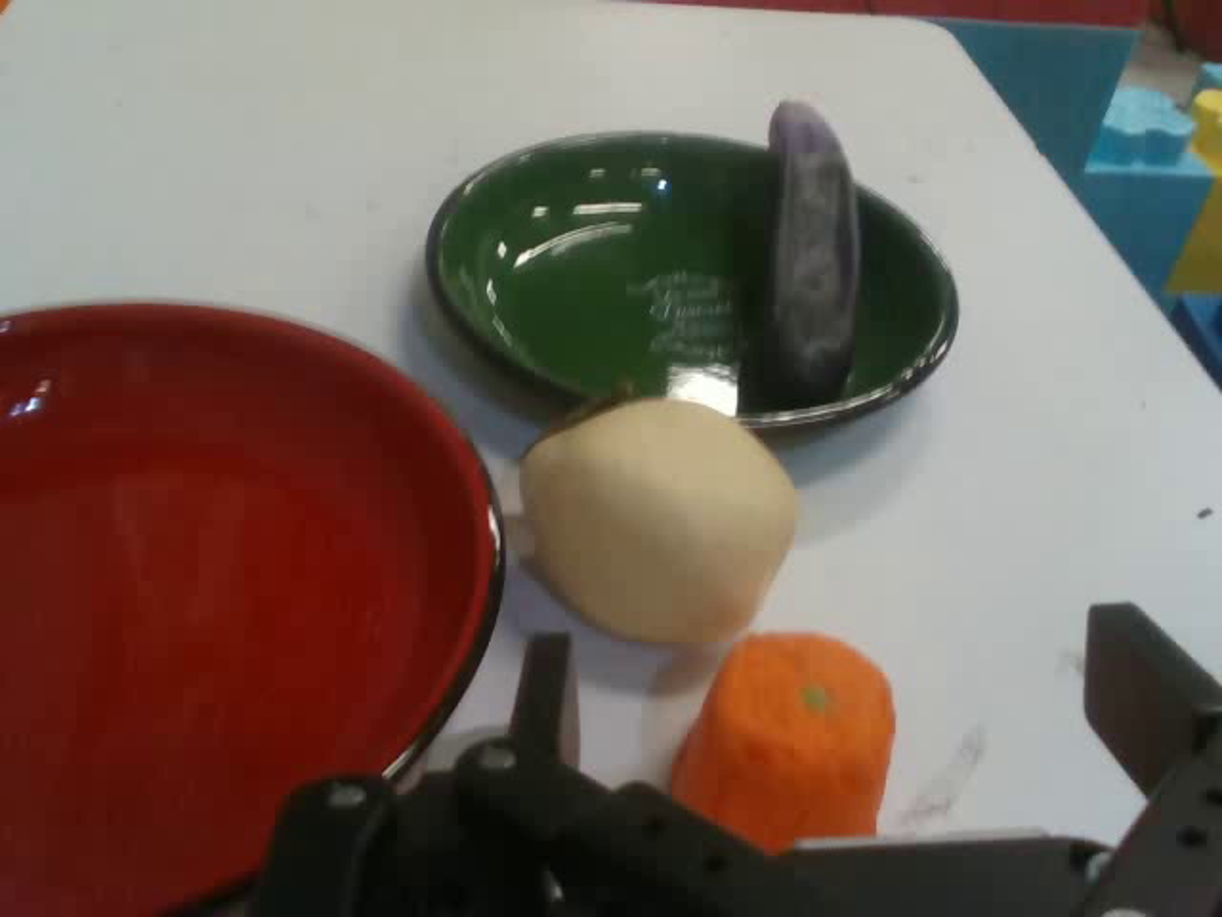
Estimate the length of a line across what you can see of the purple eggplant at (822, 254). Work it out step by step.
Physical span: about 3.5 cm
Edge pixels: (773, 251), (858, 257)
Span in the image = sqrt((858 - 773)^2 + (257 - 251)^2) = 85 px
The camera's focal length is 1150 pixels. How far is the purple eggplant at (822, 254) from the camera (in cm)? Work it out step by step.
Distance = focal length * physical span / span in the image = 1150 * 3.5 / 85 = 47.4 cm
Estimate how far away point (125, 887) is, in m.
0.29
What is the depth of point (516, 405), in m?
0.45
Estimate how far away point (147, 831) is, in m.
0.30
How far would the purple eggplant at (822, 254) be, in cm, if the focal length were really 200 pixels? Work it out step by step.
Distance = focal length * physical span / span in the image = 200 * 3.5 / 85 = 8.2 cm
